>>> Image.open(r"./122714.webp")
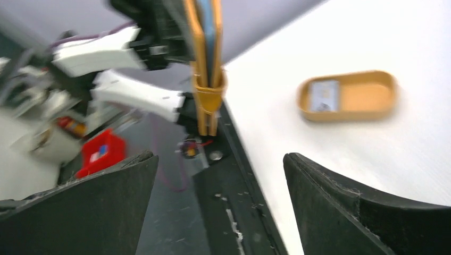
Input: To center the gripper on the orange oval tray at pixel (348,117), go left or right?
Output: My answer: right.
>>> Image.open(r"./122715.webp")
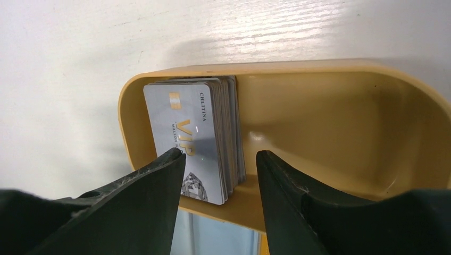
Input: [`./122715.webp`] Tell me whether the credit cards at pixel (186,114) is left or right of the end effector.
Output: The credit cards at pixel (186,114)? left.
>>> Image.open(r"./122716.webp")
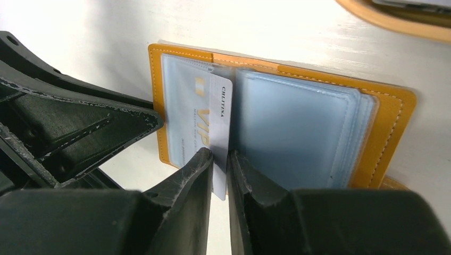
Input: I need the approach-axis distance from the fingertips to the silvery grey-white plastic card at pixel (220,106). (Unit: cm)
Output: Something like 1.3cm.
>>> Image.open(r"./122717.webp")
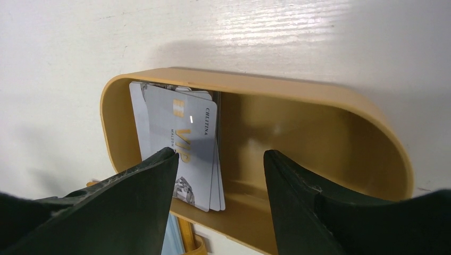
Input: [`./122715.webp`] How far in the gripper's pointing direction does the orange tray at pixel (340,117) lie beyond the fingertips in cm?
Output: That'd be 1.1cm.
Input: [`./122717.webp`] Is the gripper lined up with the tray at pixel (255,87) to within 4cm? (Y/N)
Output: N.
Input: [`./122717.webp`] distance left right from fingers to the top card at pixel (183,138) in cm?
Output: About 2.4cm left, I think.
